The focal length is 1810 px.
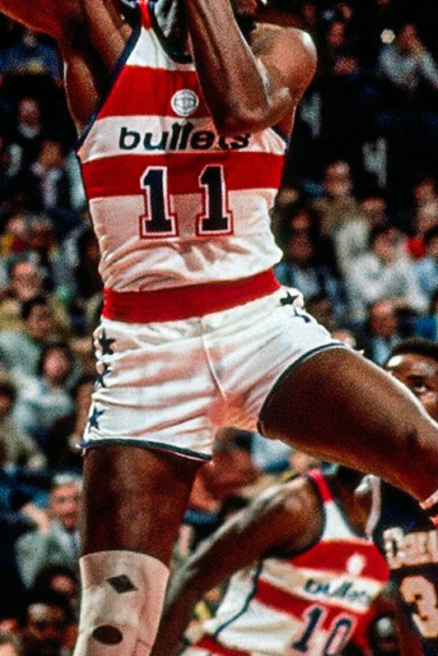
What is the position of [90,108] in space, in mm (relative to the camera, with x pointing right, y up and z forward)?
(-307, 524, 4334)

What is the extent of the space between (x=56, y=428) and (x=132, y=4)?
6715 mm

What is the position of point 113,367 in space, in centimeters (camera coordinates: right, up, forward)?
(-25, -9, 436)

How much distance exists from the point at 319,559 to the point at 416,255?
8.17m

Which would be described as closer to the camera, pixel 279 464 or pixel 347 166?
pixel 279 464

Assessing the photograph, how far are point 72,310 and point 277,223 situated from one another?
1.96 m

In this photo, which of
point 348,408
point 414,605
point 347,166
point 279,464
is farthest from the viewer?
point 347,166

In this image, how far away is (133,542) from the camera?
4179 millimetres

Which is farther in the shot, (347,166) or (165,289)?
(347,166)

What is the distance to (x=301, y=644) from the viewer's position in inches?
266

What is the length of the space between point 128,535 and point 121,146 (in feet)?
3.00

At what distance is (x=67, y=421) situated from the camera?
1097 cm

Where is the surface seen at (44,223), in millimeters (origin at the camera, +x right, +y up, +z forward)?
(-1264, 758, 13140)

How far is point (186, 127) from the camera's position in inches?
169

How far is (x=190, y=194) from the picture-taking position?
4304 millimetres

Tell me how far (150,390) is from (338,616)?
2.66m

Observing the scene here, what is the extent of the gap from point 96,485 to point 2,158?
9.94 meters

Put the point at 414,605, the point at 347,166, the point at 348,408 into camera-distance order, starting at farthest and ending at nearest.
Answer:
1. the point at 347,166
2. the point at 414,605
3. the point at 348,408

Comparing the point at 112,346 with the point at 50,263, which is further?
the point at 50,263

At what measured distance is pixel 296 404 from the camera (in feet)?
13.5

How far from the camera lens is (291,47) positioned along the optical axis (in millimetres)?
4404

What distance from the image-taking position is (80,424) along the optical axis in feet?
36.0

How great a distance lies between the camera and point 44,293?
1239cm
